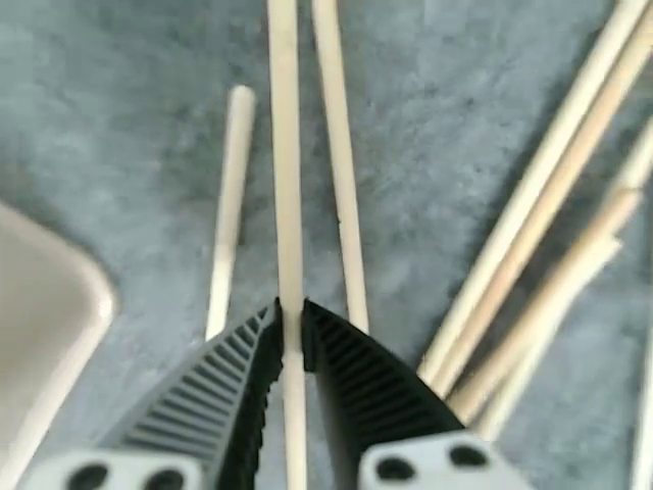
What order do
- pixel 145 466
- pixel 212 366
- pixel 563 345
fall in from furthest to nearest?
pixel 563 345 > pixel 212 366 > pixel 145 466

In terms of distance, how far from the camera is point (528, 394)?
164mm

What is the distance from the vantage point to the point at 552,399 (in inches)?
6.46

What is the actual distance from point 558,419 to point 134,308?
0.154m

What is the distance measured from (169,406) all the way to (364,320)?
8.4 centimetres

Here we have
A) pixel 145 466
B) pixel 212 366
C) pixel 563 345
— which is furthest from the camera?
pixel 563 345

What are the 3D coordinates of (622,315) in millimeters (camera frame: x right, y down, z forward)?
(97, 24, 148)

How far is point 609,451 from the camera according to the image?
17.6 centimetres

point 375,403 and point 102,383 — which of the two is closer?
point 375,403

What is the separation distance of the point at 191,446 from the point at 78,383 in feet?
0.360

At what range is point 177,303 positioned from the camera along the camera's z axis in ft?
0.502

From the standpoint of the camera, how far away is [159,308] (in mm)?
153

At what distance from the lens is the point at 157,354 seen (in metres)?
0.162

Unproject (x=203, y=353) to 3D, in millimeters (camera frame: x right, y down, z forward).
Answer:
(-25, 25, 102)

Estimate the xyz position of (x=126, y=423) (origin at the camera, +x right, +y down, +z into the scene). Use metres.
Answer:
(-0.035, 0.033, 0.085)

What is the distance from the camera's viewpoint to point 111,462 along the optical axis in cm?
7.2

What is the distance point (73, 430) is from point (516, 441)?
166 millimetres

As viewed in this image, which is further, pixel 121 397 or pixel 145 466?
pixel 121 397

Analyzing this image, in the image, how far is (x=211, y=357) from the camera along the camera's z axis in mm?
101

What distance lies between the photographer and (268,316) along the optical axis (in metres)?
0.118

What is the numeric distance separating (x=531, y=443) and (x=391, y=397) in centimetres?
11.4

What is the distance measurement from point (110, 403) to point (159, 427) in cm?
10.3
